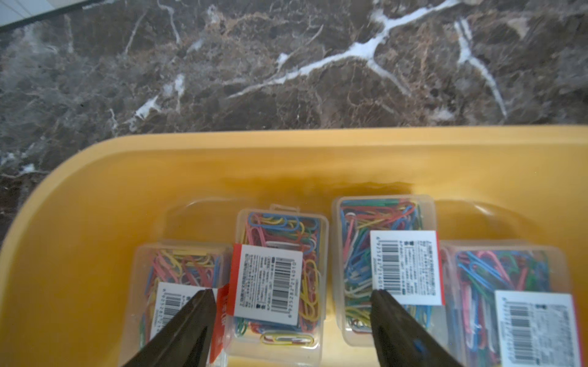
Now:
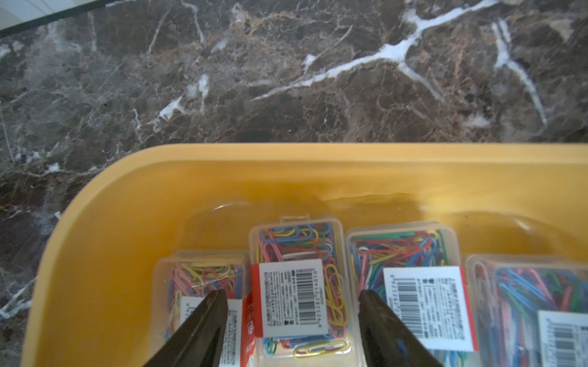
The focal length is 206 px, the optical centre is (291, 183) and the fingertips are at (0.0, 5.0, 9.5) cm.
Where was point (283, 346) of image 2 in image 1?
[252, 329]
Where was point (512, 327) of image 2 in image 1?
[472, 307]
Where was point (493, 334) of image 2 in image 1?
[455, 315]
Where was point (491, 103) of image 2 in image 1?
[454, 97]
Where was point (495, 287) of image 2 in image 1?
[457, 271]
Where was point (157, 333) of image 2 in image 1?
[132, 317]
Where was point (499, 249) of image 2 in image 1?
[462, 235]
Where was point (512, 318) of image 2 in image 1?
[472, 299]
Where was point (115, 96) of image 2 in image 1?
[91, 96]
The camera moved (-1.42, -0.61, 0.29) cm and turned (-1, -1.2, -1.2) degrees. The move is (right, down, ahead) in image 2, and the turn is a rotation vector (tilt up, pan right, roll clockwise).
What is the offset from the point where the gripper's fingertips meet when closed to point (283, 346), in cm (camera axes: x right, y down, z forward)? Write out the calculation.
Match in image 1: (252, 329)
Lens distortion: small
Corrected for the turn = (252, 329) rotated by (1, 1.2, 1.2) degrees = (254, 322)
Disparity in x = 254 - 283 = -29 px
Pixels from centre = 254 - 291 = -37 px
Depth = (focal length * move right - pixels from centre * move ahead) / disparity = (206 * (-1.42) - (-37) * 0.29) / (-29) = (-292.52 - (-10.73)) / (-29) = -281.79 / (-29) = 9.7 cm
Right of the camera ~ -0.4 cm
Down from the camera ~ 7.2 cm
From the fingertips = (right, down, depth) - fingertips = (-0.4, 7.2, 9.7) - (0.0, 5.0, 9.5) = (-0.4, 2.2, 0.2) cm
If I closed now, would that point be between the fingertips? no
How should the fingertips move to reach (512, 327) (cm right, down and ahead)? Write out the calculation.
Match in image 1: (472, 307)
Lens distortion: small
Corrected for the turn = (472, 307) rotated by (1, 1.2, 1.2) degrees = (475, 308)
Disparity in x = 475 - 512 = -37 px
Pixels from centre = 475 - 291 = 184 px
Depth = (focal length * move right - pixels from centre * move ahead) / disparity = (206 * (-1.42) - 184 * 0.29) / (-37) = (-292.52 - 53.36) / (-37) = -345.88 / (-37) = 9.3 cm
Right of the camera ~ 10.0 cm
Down from the camera ~ 6.1 cm
From the fingertips = (right, down, depth) - fingertips = (10.0, 6.1, 9.3) - (0.0, 5.0, 9.5) = (10.0, 1.1, -0.2) cm
If I closed now, would that point be between the fingertips? no
